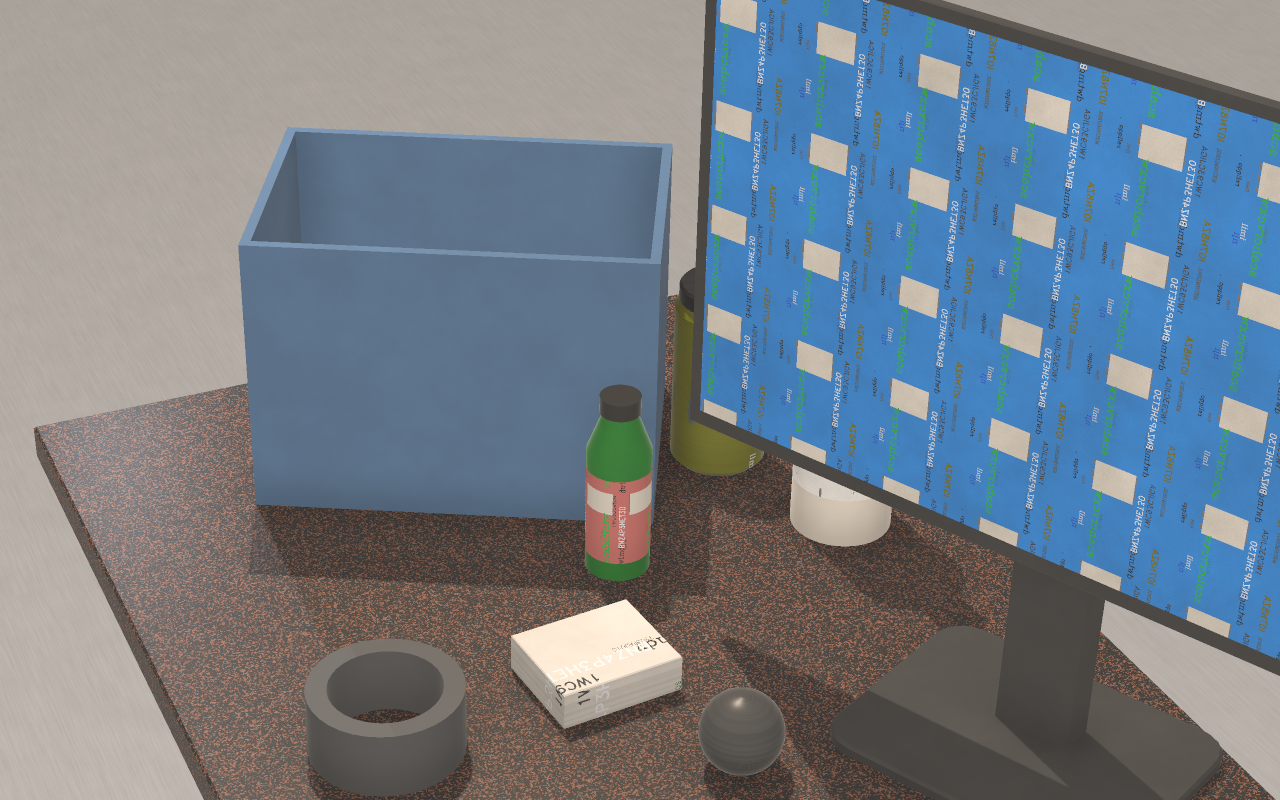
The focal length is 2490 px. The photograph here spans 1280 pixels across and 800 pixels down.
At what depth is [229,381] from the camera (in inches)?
138.30

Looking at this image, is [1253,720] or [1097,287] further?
[1253,720]

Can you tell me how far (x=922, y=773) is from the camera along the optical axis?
1.606 meters

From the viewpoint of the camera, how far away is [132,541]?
6.003 ft

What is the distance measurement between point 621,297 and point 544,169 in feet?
0.674

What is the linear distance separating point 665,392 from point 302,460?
0.329 meters

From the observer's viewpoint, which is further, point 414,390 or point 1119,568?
point 414,390

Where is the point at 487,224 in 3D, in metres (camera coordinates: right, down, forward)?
(-0.120, -0.138, 1.959)

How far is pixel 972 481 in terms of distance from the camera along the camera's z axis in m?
1.577

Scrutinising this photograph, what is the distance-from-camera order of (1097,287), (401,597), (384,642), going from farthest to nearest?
(401,597) > (384,642) > (1097,287)

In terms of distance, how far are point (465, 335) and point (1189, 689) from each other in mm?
1451

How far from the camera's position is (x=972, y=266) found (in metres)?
1.509

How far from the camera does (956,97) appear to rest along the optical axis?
4.813ft

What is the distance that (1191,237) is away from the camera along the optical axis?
1401 millimetres

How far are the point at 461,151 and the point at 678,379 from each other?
0.808 ft

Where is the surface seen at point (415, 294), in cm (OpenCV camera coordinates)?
(-16.0, -7.5, 177.5)

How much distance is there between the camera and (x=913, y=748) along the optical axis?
162.8 centimetres
